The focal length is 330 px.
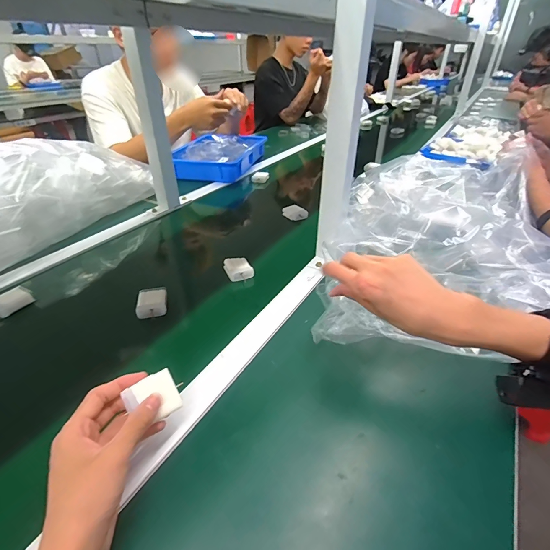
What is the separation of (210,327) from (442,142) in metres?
1.088

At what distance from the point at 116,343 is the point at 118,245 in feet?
1.338

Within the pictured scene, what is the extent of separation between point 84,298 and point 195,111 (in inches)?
25.66

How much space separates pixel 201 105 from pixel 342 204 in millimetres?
582

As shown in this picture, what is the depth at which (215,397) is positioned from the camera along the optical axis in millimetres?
383

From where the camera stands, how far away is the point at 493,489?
0.311 metres

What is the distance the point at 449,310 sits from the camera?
0.339 meters

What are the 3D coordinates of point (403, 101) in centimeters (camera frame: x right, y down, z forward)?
(89.0, -120.7, 229.3)

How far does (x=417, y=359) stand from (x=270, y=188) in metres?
1.725

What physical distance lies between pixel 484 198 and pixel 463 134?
83.4 centimetres

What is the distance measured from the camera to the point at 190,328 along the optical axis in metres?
1.174

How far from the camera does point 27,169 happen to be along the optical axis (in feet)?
2.094

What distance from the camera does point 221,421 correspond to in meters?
0.360

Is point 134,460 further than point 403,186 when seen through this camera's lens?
No

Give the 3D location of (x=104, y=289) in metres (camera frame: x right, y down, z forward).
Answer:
(-0.537, 0.044, 1.039)

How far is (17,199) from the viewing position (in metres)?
0.597

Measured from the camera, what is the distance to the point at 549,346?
1.081ft

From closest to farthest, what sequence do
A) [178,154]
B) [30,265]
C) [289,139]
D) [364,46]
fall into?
[364,46] → [30,265] → [178,154] → [289,139]

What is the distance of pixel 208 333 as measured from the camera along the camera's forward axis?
4.035 feet

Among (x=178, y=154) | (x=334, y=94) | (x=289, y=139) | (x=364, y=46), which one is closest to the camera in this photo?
(x=364, y=46)

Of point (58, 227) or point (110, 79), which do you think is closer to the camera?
point (58, 227)

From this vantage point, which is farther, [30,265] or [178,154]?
[178,154]

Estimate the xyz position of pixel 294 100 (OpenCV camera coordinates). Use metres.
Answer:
(0.096, -0.841, 1.594)
